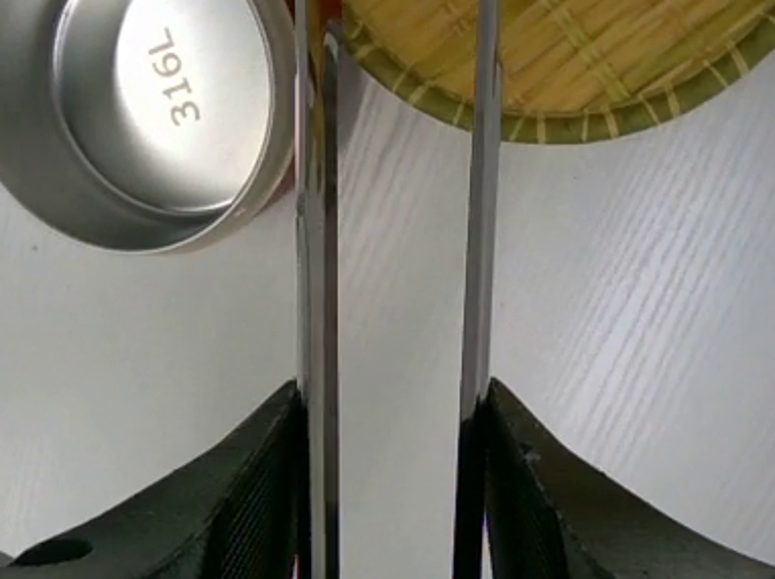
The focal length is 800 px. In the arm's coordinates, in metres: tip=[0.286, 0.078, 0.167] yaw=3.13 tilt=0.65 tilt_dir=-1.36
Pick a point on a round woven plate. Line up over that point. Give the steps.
Round woven plate: pixel (666, 5)
Spot straight below the gripper: (463, 239)
Offset right in the picture: about 0.063 m
Offset up in the picture: about 0.081 m
Picture right, in the arm's axes = (cos(yaw), sin(yaw)) = (cos(3.13), sin(3.13)) = (-1.000, 0.012)
Picture up, in the arm's axes = (-sin(yaw), cos(yaw)) = (-0.012, -1.000)
Move = offset right * picture right + offset up * picture up = 0.063 * (-1.000, 0.012) + 0.081 * (-0.012, -1.000) = (-0.064, -0.080) m
Target = tip + move = (0.286, 0.078) + (-0.064, -0.080) = (0.222, -0.002) m
Length of the move = sqrt((-0.064)^2 + (-0.080)^2) = 0.102 m
Already lined up (within 0.02 m)? 0.102 >= 0.02, so no
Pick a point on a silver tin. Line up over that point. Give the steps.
Silver tin: pixel (123, 51)
Spot straight below the gripper: (463, 239)
Offset right in the picture: about -0.128 m
Offset up in the picture: about 0.066 m
Picture right, in the arm's axes = (cos(yaw), sin(yaw)) = (cos(3.13), sin(3.13)) = (-1.000, 0.012)
Picture up, in the arm's axes = (-sin(yaw), cos(yaw)) = (-0.012, -1.000)
Move = offset right * picture right + offset up * picture up = -0.128 * (-1.000, 0.012) + 0.066 * (-0.012, -1.000) = (0.127, -0.068) m
Target = tip + move = (0.286, 0.078) + (0.127, -0.068) = (0.413, 0.010) m
Length of the move = sqrt(0.127^2 + (-0.068)^2) = 0.144 m
Already lined up (within 0.02 m)? 0.144 >= 0.02, so no
